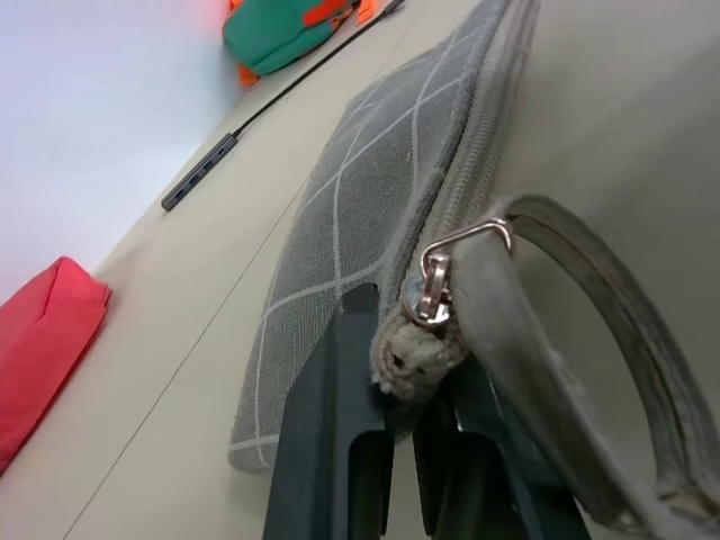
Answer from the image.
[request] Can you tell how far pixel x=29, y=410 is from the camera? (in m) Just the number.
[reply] 0.36
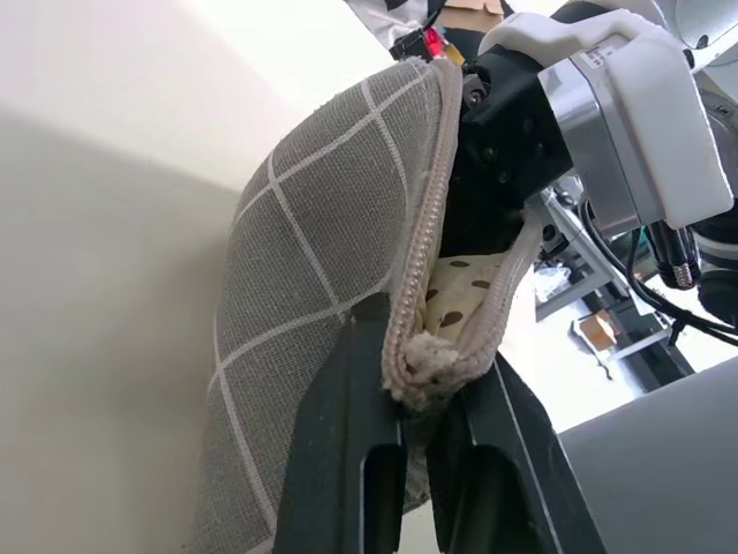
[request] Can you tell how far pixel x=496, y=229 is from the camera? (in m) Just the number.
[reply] 0.14
